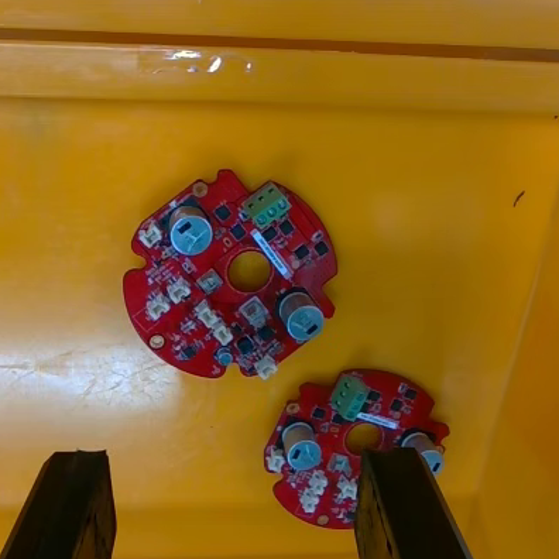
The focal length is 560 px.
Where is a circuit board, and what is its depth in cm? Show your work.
Position in the image: (192, 311)
Edges: (151, 347), (309, 207)
Size in pixels = √((309 - 151)² + (347 - 207)²) = 211 px
Actual size ≈ 9.0 cm
Depth = focal length · actual size / size in pixels = 560 · 9.0 / 211 = 23.9 cm
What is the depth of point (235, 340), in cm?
24.3
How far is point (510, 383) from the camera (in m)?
0.28
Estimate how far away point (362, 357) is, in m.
0.27
